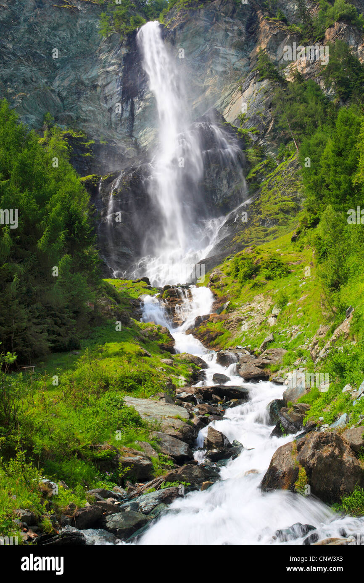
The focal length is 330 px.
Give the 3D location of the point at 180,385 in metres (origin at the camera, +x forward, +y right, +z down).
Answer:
(16.47, -0.07, 4.63)

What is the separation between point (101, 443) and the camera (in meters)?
9.05

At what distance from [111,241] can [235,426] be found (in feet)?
156

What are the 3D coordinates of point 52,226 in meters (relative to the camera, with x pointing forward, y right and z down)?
(17.20, -6.66, -3.34)

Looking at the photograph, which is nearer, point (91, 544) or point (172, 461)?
point (91, 544)

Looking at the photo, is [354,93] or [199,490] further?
[354,93]

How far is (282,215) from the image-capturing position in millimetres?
44688

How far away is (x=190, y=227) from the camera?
5772cm

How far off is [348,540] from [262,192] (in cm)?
5410

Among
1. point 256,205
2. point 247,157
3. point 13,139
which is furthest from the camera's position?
point 247,157

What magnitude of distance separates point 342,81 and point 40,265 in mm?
50453

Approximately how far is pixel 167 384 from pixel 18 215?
10.6 meters

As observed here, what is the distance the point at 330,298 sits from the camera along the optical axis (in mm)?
14047

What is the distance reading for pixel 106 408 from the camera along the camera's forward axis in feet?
34.7

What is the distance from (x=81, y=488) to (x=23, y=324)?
7.92m

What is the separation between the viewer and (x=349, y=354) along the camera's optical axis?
32.8 feet

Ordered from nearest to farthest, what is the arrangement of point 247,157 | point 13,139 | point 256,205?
1. point 13,139
2. point 256,205
3. point 247,157

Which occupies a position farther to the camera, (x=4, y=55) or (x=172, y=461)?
(x=4, y=55)

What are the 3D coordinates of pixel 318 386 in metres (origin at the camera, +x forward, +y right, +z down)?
(11.09, 4.53, 3.18)

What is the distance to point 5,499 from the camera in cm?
556

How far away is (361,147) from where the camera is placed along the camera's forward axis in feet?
65.2

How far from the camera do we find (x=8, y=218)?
15172 millimetres

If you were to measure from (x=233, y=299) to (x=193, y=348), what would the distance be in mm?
6437
